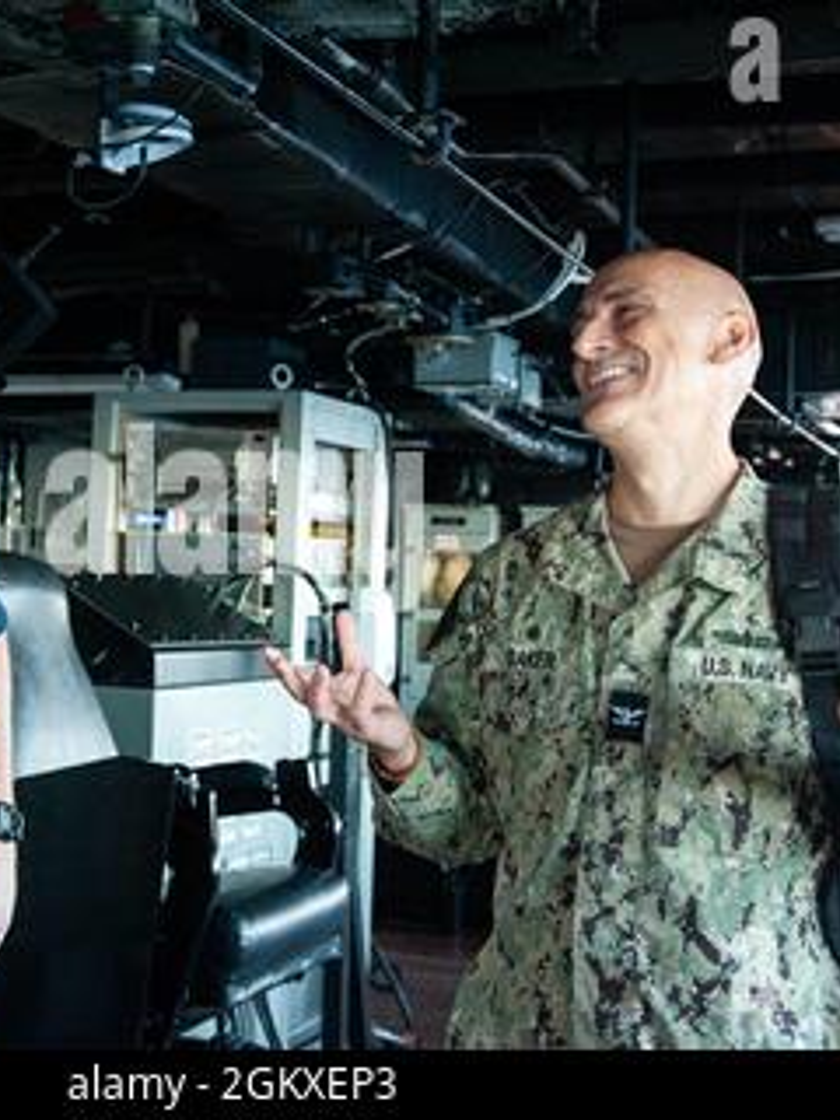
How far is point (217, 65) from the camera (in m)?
3.44
